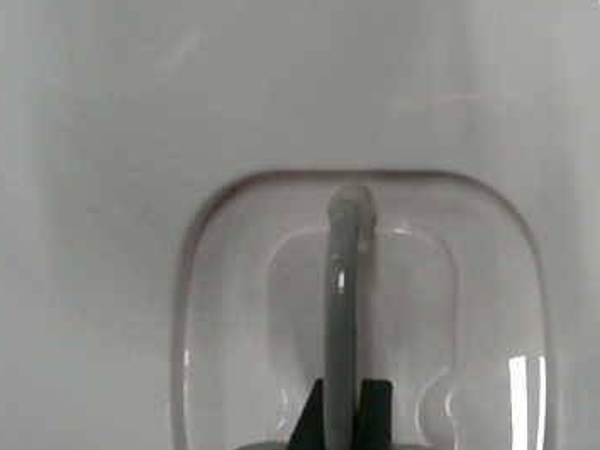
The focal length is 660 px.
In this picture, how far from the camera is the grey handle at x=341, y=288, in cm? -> Its depth is about 15 centimeters.
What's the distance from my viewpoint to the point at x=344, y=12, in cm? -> 15 centimeters, roughly.
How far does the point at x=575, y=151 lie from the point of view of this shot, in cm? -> Depth: 15 centimeters.
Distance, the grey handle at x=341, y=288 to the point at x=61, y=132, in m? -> Looks like 0.08 meters.
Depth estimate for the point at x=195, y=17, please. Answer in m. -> 0.16 meters.
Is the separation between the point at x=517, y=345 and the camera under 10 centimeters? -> Nope.
